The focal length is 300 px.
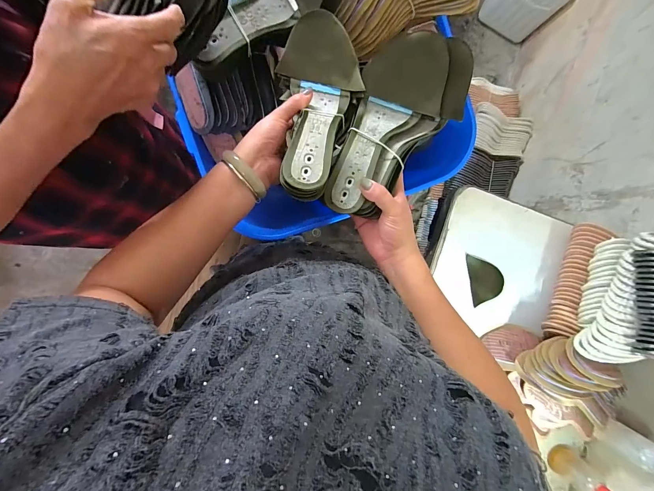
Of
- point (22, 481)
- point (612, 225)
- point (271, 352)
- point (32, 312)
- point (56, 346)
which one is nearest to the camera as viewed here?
point (22, 481)

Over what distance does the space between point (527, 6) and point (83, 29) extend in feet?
5.79

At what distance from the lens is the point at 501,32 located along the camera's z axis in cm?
142.2

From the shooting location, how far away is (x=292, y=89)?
0.41m

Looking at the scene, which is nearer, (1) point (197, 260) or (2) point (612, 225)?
(1) point (197, 260)

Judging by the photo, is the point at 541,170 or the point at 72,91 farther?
the point at 541,170

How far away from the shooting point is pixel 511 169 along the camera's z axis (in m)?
1.23

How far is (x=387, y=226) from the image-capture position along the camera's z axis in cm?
37.3

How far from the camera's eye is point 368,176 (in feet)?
1.23

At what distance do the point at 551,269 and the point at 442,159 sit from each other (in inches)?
14.22

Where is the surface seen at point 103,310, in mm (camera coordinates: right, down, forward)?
(-185, 54, 246)

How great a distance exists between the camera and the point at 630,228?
0.79m

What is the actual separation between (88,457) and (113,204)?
1.681 ft

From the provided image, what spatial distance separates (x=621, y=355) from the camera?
532 mm

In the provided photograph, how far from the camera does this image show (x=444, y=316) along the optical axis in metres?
0.36

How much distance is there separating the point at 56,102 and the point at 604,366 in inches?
34.13

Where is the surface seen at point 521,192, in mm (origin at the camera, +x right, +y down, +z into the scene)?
(782, -212, 1192)

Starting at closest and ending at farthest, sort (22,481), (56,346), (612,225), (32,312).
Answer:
(22,481) < (56,346) < (32,312) < (612,225)

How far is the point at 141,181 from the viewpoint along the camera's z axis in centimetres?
56.8

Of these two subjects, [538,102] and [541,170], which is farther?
[538,102]

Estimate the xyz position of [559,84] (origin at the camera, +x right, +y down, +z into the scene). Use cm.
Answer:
(93.6, -64.6, 119.2)

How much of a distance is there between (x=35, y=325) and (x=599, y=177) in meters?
1.28

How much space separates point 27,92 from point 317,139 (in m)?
0.26
